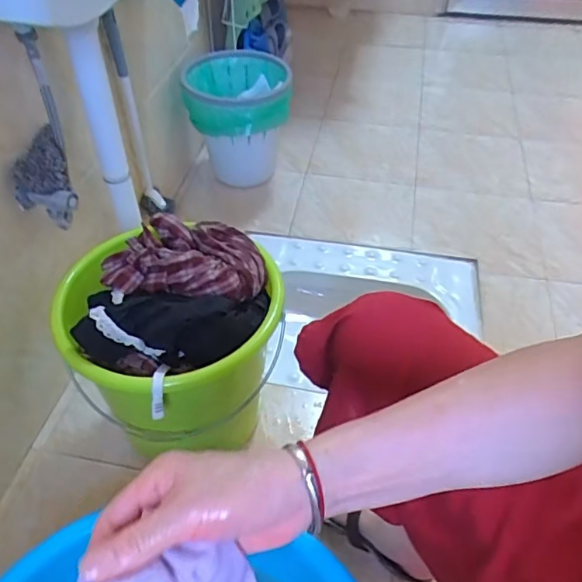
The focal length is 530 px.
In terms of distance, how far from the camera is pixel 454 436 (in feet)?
1.057

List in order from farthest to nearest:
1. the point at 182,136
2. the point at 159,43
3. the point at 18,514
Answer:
the point at 182,136 → the point at 159,43 → the point at 18,514

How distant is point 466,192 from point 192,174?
2.340 feet

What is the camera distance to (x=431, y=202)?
1346mm

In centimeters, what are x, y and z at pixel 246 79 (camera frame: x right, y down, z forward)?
(-11.0, -51.9, 130.2)

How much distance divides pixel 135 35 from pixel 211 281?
631mm

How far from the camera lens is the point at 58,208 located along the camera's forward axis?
790 mm

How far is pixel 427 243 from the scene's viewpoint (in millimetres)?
1262

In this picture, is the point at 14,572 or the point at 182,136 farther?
the point at 182,136

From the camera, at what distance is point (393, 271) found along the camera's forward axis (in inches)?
47.47

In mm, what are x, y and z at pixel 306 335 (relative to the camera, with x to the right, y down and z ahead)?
(16, 46, 552)

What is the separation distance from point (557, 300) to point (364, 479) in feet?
3.242

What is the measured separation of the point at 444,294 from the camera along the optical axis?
115.6 centimetres

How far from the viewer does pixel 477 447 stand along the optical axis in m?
0.323

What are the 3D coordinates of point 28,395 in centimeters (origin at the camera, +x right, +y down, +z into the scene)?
(-42.1, 16.7, 84.9)

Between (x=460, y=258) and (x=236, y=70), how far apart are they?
2.296 feet

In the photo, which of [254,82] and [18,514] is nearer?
[18,514]

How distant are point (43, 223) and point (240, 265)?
0.337 m

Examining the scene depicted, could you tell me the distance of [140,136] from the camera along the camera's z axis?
1097 mm

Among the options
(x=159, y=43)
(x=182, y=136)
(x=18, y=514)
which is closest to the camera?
(x=18, y=514)

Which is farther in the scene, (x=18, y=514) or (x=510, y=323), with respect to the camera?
(x=510, y=323)

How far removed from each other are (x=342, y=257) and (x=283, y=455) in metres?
0.950

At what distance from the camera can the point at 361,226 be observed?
1290 mm
